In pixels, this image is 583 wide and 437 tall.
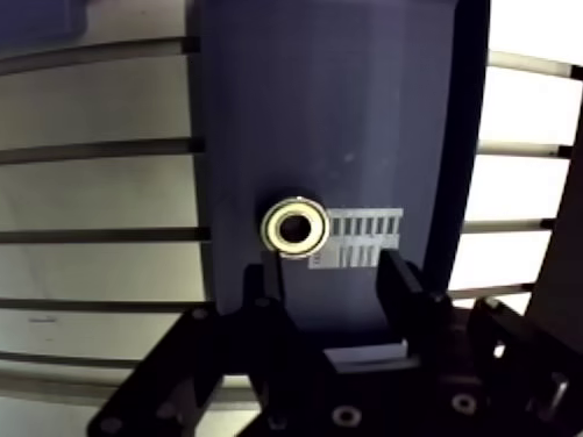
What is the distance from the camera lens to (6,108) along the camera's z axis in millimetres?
192

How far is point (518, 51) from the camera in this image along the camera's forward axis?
0.207 metres

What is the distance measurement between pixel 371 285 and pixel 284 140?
0.101m

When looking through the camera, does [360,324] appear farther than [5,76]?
Yes

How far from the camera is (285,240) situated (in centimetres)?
22.5

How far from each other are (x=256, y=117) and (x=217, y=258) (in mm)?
79

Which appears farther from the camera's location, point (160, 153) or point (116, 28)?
point (160, 153)

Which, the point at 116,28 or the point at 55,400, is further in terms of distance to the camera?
the point at 55,400

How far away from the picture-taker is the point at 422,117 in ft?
0.699

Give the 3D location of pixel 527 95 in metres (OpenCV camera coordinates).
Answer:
(0.134, -0.068, 0.219)

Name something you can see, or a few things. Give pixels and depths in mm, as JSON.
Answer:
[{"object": "dark blue tray", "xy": [343, 104], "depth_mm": 206}, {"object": "bearing", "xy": [294, 224], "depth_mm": 228}]

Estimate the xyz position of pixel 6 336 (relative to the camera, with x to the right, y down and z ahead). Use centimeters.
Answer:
(-19.7, 8.3, 25.7)

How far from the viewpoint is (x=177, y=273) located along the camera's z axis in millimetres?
246

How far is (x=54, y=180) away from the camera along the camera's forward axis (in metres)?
0.213

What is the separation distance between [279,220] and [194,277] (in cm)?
6.6

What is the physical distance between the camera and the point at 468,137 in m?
0.201

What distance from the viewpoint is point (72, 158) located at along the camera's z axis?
0.211 meters

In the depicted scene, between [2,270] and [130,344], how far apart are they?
96 millimetres
